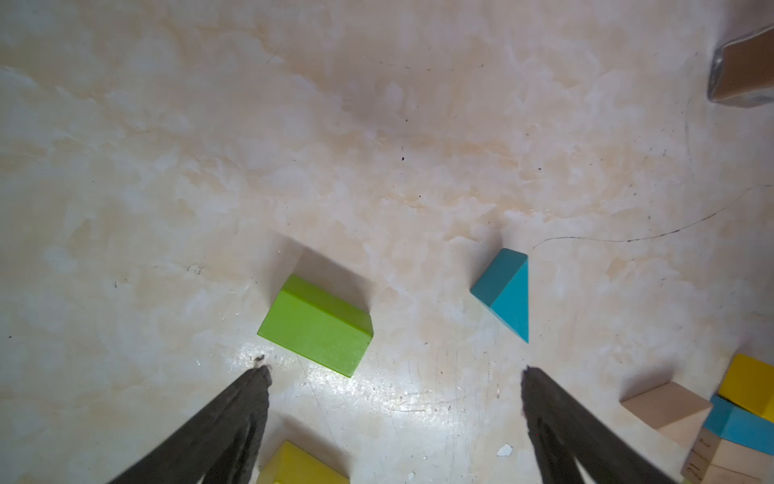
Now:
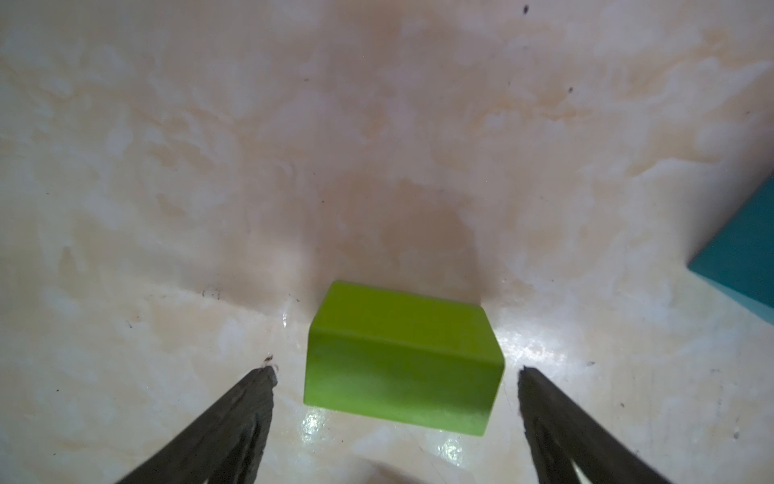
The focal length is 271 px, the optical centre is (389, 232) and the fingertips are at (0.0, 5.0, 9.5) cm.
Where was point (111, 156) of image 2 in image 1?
[156, 170]
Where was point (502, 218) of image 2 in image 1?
[384, 251]
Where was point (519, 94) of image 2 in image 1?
[397, 192]
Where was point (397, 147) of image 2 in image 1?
[336, 204]
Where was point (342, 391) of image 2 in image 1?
[283, 332]
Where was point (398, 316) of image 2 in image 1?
[321, 294]
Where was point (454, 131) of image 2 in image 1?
[366, 202]
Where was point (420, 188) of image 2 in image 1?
[344, 227]
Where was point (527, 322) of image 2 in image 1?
[393, 312]
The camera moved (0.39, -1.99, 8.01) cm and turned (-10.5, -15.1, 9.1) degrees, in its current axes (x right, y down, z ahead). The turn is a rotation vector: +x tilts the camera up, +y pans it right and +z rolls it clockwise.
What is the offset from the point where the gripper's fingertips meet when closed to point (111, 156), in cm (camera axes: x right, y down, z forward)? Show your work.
Same point in image 1: (156, 170)
Lens distortion: small
Corrected for the turn = (156, 170) rotated by (10.5, 15.1, -9.1) degrees = (243, 159)
Shift in x = 243 - 111 = 132 px
Pixels from centre = 243 - 389 = -146 px
Depth = (focal length · move right - pixels from centre · move ahead) / shift = (271 · 0.39 - (-146) · 8.01) / 132 = (105.69 - (-1169.46)) / 132 = 1275.15 / 132 = 9.7 cm
Right of the camera ≈ -10.0 cm
Down from the camera ≈ -2.5 cm
Offset = (right, down, depth) - fingertips = (-10.0, -2.5, 9.7) - (0.0, 5.0, 9.5) = (-10.0, -7.5, 0.2) cm
Would the fingertips close on that exact spot? no
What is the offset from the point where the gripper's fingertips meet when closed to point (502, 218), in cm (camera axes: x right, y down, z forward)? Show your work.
Same point in image 1: (384, 251)
Lens distortion: small
Corrected for the turn = (384, 251) rotated by (10.5, 15.1, -9.1) degrees = (456, 196)
Shift in x = 456 - 502 = -46 px
Pixels from centre = 456 - 389 = 67 px
Depth = (focal length · move right - pixels from centre · move ahead) / shift = (271 · 0.39 - 67 · 8.01) / (-46) = (105.69 - 536.67) / (-46) = -430.98 / (-46) = 9.4 cm
Right of the camera = (x - centre x) · depth / focal length = (502 - 389) · 9.4 / 271 = 3.9 cm
Down from the camera = (y - centre y) · depth / focal length = (218 - 232) · 9.4 / 271 = -0.5 cm
Offset = (right, down, depth) - fingertips = (3.9, -0.5, 9.4) - (0.0, 5.0, 9.5) = (3.9, -5.5, -0.1) cm
Would the fingertips close on that exact spot? no
